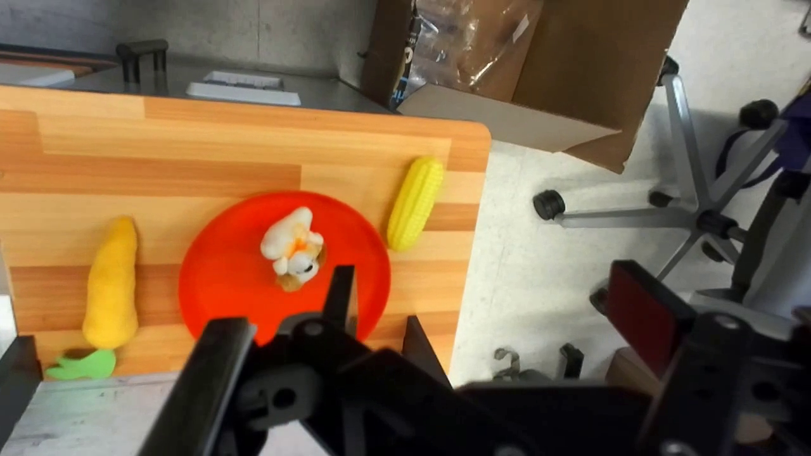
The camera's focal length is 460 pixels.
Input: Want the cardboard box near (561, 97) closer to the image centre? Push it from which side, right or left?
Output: Right.
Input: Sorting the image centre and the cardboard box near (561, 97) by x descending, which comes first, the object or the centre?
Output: The object.
